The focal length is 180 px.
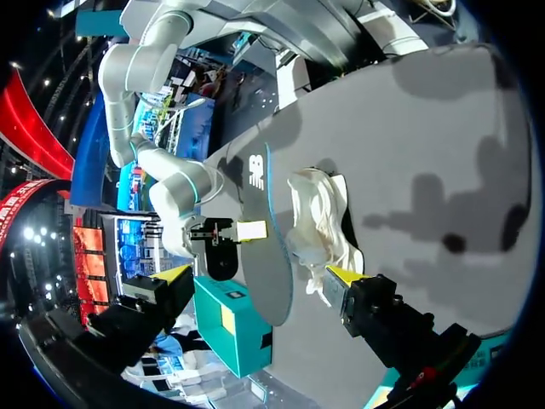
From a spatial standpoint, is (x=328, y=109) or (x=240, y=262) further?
(x=240, y=262)

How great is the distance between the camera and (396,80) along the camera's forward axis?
0.247 meters

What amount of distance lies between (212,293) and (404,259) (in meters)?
0.557

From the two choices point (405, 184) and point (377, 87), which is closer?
point (405, 184)

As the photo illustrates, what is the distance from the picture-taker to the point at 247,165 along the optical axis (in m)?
0.274

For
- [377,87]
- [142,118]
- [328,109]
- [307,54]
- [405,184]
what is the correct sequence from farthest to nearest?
[142,118], [307,54], [328,109], [377,87], [405,184]

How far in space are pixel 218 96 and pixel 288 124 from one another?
3302mm

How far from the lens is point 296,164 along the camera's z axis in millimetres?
477

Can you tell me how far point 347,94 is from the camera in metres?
0.351

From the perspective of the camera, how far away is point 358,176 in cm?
34.0

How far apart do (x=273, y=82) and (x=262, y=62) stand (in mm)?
955

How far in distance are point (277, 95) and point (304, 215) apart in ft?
5.982

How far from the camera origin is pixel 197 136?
8.037 feet

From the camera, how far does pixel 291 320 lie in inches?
17.25

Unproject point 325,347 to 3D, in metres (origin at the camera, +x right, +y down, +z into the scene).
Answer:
(0.154, 0.371, 0.339)

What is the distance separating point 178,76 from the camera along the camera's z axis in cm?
316.7

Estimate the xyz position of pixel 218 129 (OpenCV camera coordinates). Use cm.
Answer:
(-79.8, -123.2, 276.5)

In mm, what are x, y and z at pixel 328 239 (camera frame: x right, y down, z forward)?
(102, 58, 282)

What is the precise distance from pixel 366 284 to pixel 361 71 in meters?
0.484

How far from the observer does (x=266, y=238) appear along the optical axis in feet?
0.757

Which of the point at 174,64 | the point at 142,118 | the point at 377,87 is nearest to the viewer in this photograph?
the point at 377,87

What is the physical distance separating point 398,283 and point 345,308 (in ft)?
0.977

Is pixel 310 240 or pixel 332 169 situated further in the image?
pixel 332 169
